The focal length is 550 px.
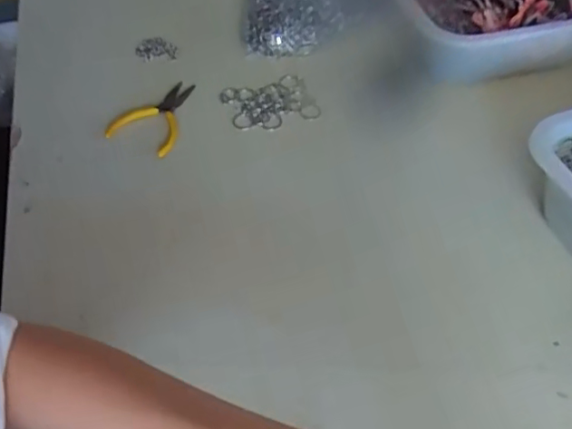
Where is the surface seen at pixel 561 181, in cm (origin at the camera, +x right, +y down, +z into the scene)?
(22.4, -2.4, 50.5)

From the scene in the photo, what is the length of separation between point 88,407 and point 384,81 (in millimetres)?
494

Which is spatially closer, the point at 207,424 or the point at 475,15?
the point at 207,424

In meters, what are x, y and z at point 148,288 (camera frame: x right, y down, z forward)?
(-0.141, 0.076, 0.537)

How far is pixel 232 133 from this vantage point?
1.976ft

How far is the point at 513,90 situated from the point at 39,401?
22.15 inches

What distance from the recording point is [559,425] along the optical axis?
0.421m

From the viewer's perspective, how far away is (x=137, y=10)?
0.889 meters

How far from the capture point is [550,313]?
1.568 ft

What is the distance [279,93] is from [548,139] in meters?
0.267

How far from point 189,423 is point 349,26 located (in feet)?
1.742

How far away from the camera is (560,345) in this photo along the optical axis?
1.522 feet

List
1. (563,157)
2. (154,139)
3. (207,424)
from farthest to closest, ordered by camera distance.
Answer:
(154,139) > (563,157) > (207,424)

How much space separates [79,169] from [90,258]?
0.102 metres

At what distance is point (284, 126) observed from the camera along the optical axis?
1.992 ft

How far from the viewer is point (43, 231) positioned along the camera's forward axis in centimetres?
52.8

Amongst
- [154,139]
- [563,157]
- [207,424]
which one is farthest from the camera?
[154,139]

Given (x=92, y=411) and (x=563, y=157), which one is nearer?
(x=92, y=411)

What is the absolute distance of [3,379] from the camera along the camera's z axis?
11.48 inches

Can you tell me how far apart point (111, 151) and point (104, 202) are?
6.9 centimetres

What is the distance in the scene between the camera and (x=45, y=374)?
0.292 metres

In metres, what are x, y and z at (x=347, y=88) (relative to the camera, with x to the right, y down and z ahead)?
(0.065, -0.142, 0.666)
